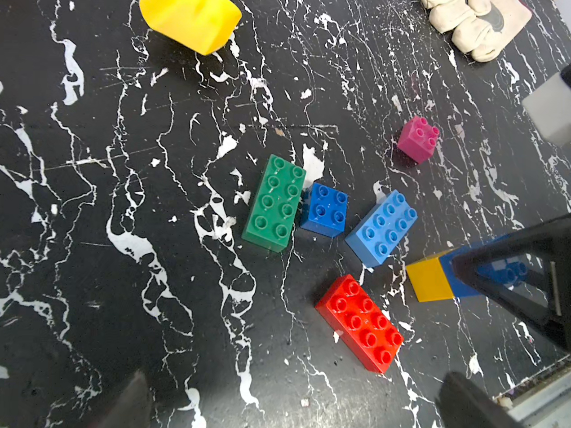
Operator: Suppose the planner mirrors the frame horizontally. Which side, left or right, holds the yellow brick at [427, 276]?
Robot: Left
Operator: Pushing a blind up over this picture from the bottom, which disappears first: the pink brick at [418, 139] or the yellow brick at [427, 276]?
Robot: The yellow brick
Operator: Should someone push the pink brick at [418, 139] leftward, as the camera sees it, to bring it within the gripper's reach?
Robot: Yes
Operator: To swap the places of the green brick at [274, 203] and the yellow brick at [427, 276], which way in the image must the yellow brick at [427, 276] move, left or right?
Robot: Left
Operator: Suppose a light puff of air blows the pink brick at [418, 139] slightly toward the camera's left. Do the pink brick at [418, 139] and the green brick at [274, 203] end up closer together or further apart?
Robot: Closer together
